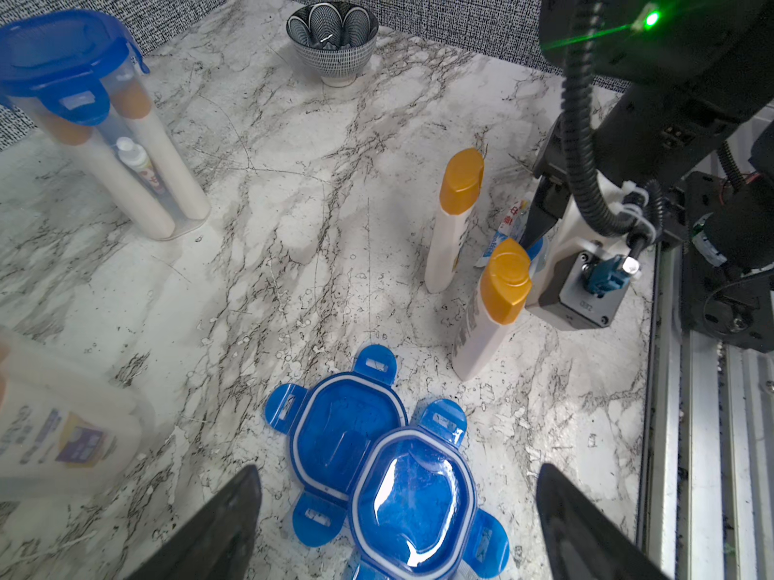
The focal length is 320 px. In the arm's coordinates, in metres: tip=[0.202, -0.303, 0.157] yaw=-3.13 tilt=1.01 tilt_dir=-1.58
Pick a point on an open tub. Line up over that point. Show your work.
Open tub: at (67, 432)
Going straight down, the gripper lands at: (383, 491)
Error right in the image ≈ -0.170 m
Error up in the image ≈ 0.024 m
Image right, in the arm's axes = (cos(yaw), sin(yaw)) = (cos(-3.13), sin(-3.13)) = (-1.000, -0.012)
Image up, in the arm's axes = (-sin(yaw), cos(yaw)) = (0.012, -1.000)
Move = error right · image right + error up · image up = -0.170 · (-1.000, -0.012) + 0.024 · (0.012, -1.000) = (0.170, -0.022) m
New position = tip + move = (0.202, -0.303) + (0.170, -0.022) = (0.372, -0.325) m
Length of the move = √(0.170² + (-0.022)²) = 0.171 m
Lined up before the move (within 0.02 m)? 0.171 ≥ 0.02, so no
